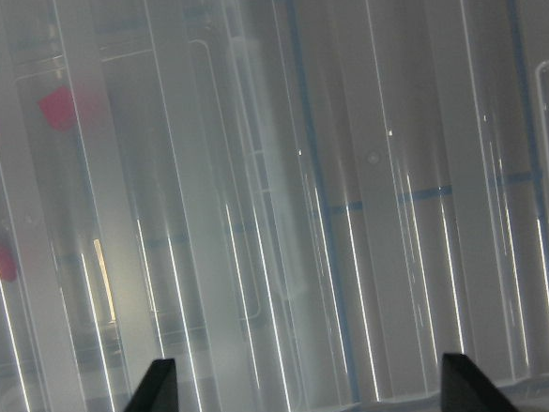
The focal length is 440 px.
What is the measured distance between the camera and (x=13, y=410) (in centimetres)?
49.3

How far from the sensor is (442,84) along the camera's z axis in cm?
47.6

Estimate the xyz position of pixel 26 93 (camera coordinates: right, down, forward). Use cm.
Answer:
(-26.7, -12.2, 47.0)

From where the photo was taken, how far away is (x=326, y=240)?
19.12 inches

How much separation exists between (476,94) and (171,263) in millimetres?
382

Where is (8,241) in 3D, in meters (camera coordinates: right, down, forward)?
(-0.293, 0.039, 0.480)

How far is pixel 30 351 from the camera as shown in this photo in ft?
1.603

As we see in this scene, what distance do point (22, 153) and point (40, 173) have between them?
0.096 feet

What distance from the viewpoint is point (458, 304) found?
0.492m

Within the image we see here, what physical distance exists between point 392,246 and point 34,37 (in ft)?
1.477

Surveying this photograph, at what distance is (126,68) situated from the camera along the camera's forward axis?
18.42 inches

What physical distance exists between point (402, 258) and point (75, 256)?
1.189ft

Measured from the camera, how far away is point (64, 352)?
48.9 cm

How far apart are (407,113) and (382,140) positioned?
40 mm

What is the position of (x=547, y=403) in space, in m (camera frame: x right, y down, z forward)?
(0.315, 0.228, 0.499)

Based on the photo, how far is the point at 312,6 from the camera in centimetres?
46.9

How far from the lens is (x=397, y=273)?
1.604 ft

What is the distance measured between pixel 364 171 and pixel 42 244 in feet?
1.194
